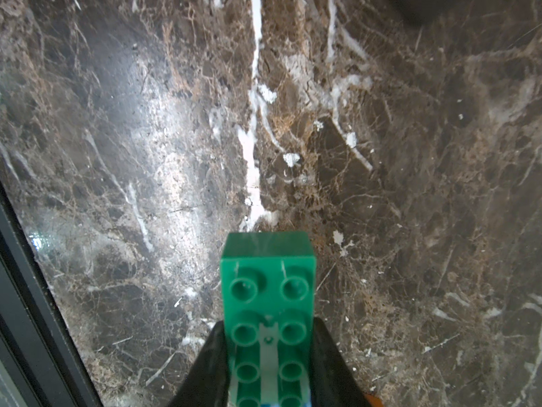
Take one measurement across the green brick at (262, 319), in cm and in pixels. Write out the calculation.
Real span: about 3.1 cm
Opposite edges: (224, 319), (312, 319)
Span in the image = 312 - 224 = 88 px
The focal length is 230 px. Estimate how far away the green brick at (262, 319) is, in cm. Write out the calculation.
Distance = focal length * real span / span in the image = 230 * 3.1 / 88 = 8.1 cm
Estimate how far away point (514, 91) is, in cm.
14.1
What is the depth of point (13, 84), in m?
0.133
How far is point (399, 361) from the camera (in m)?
0.197
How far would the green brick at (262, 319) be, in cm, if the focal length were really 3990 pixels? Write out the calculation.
Distance = focal length * real span / span in the image = 3990 * 3.1 / 88 = 140.6 cm
